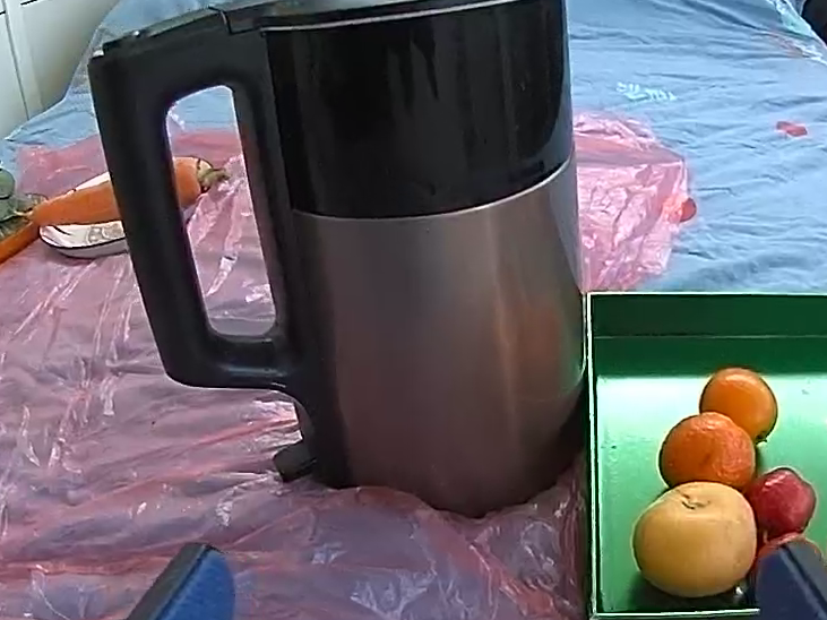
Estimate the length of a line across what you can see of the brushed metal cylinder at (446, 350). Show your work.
True size ~ 11.3 cm
Opposite edges: (333, 371), (581, 326)
Size in the image = sqrt((581 - 333)**2 + (371 - 326)**2) = 252 px
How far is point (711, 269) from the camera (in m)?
0.471
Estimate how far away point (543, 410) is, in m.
0.319
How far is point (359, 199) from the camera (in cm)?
24.0
